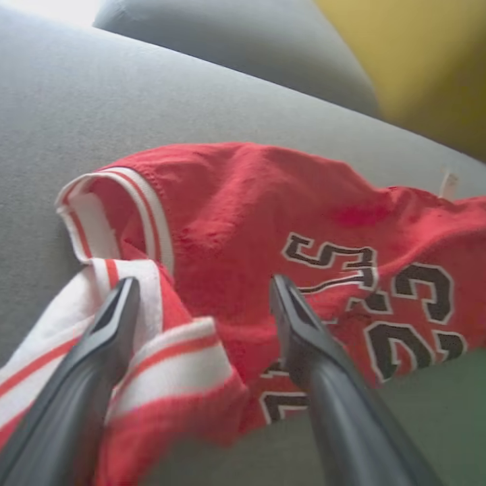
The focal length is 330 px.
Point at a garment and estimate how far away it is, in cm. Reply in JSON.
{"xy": [219, 214], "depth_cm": 18.1}
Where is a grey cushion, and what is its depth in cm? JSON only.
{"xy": [270, 38], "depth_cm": 68.1}
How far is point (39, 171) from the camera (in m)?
0.215
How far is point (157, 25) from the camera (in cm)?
55.4
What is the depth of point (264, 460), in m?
0.164
